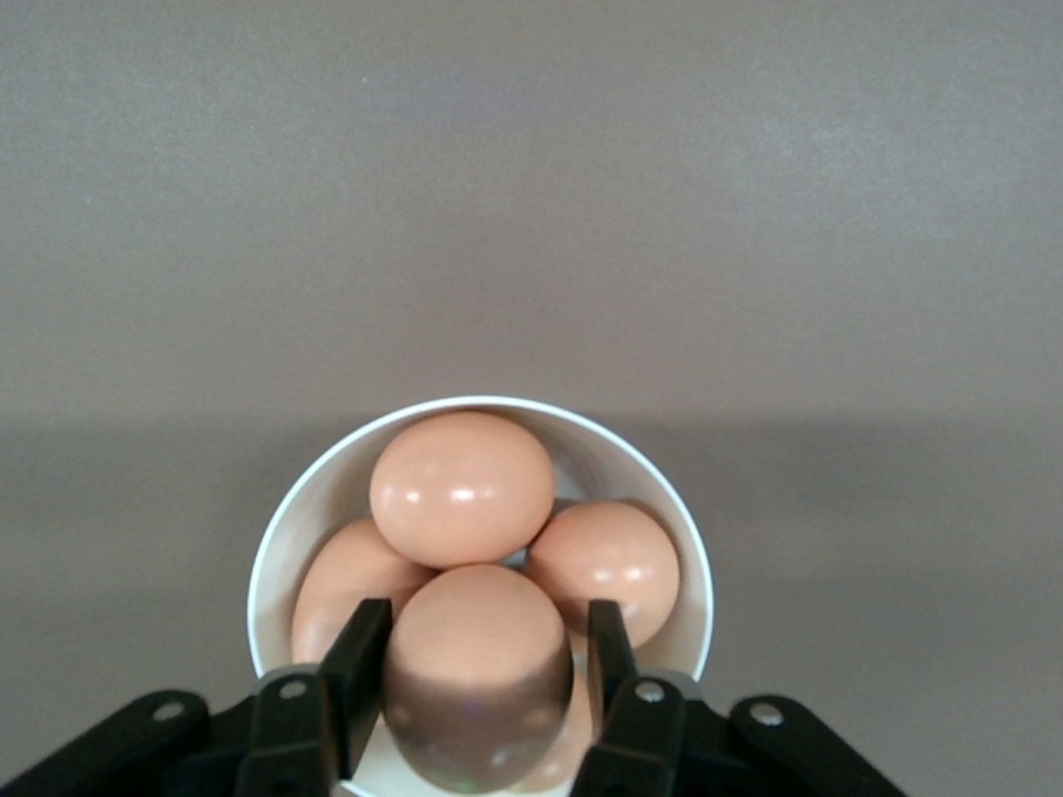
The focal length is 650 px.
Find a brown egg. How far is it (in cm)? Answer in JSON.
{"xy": [603, 548], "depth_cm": 16.0}
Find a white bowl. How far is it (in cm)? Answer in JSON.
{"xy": [600, 465], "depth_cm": 18.6}
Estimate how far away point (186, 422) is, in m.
0.193
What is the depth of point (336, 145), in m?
0.182
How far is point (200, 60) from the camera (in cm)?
17.6
